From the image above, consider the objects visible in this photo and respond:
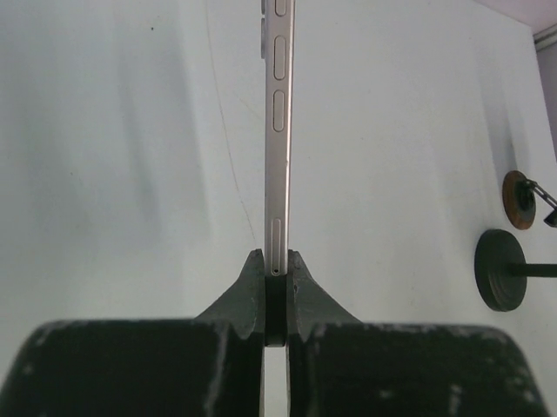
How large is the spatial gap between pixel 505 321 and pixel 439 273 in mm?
157

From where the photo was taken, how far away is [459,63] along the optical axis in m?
0.495

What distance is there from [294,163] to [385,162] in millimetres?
126

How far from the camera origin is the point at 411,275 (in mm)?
376

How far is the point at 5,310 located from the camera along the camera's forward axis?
0.189 meters

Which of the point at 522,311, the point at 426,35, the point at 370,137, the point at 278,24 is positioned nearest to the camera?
the point at 278,24

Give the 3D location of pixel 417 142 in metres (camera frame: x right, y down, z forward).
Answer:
(0.166, -0.085, 0.414)

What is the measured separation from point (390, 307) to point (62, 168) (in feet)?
1.031

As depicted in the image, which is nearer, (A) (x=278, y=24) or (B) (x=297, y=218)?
(A) (x=278, y=24)

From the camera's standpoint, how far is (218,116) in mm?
275

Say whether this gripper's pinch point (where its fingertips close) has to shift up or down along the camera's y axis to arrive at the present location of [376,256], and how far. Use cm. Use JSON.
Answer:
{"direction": "down", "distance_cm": 2.9}

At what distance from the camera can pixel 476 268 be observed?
0.444 m

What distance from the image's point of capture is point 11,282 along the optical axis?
0.192 meters

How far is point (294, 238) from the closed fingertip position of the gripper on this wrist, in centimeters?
15.1

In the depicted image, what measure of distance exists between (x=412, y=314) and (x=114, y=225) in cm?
31.0

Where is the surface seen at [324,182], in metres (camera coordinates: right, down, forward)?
(0.041, -0.028, 0.327)

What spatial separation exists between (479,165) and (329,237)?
30.7 cm

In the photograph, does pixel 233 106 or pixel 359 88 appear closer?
pixel 233 106

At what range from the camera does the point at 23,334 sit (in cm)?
19.1

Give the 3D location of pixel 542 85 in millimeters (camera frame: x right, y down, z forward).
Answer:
(536, -259, 691)

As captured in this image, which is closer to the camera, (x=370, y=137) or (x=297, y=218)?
(x=297, y=218)

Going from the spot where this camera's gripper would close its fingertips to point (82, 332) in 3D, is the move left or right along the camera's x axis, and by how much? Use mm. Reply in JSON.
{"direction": "left", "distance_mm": 18}

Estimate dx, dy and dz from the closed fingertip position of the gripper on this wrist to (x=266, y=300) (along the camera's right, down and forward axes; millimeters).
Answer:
(-2, 6, -59)

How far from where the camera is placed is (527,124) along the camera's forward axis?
594 mm

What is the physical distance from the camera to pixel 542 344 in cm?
51.4

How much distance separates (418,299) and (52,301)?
0.341 m

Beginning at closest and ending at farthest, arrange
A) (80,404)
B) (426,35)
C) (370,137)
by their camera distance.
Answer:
(80,404), (370,137), (426,35)
